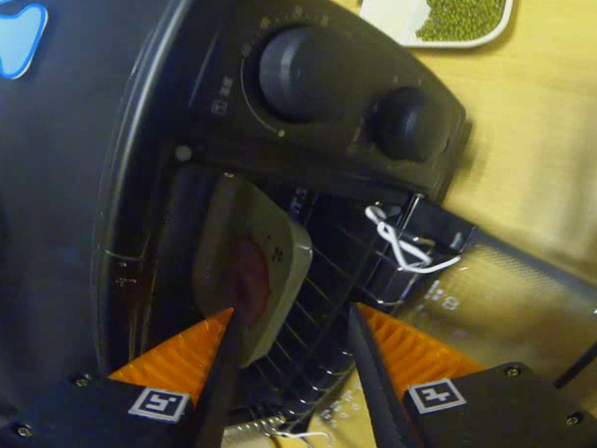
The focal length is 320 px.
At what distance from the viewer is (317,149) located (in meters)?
0.12

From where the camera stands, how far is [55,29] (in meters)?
0.21

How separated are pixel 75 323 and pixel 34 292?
0.305 feet

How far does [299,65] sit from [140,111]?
0.05m

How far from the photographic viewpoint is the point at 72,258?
1.163ft

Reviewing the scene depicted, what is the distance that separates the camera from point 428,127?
0.13 metres

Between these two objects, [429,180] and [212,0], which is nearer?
[212,0]

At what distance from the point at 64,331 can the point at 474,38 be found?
2.179 ft

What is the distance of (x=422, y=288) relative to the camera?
0.17 meters

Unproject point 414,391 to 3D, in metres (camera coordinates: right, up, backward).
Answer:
(0.034, -0.056, -0.074)

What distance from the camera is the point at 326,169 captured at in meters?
0.12

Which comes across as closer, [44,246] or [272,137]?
[272,137]

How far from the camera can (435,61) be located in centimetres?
19.5

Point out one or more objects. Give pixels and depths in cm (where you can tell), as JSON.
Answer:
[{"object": "door", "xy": [508, 308], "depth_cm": 13.2}, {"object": "food", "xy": [247, 282]}, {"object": "oven", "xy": [283, 147], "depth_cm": 10.6}]

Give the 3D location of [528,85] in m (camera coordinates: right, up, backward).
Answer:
(0.150, 0.093, -0.141)

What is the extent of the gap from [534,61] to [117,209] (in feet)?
0.80

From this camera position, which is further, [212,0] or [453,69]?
[453,69]

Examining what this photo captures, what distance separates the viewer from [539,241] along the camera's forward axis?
0.471 feet
